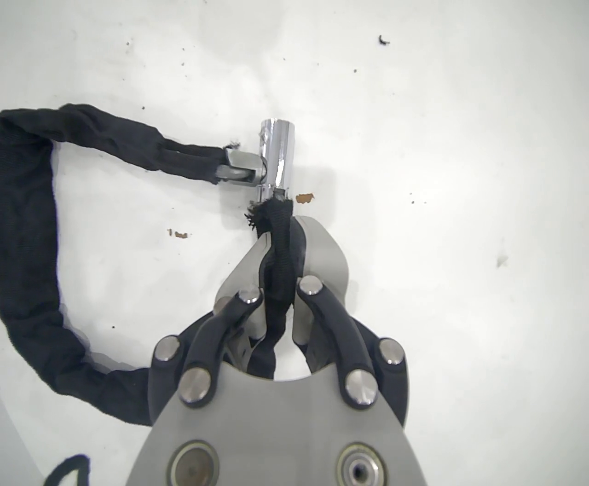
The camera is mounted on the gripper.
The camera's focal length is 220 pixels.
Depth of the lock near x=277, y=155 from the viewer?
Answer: Roughly 4.4 inches
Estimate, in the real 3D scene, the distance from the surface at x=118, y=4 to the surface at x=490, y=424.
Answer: Roughly 15.5 inches
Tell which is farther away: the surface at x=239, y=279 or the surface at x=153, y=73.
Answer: The surface at x=153, y=73
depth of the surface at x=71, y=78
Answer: Roughly 5.0 inches
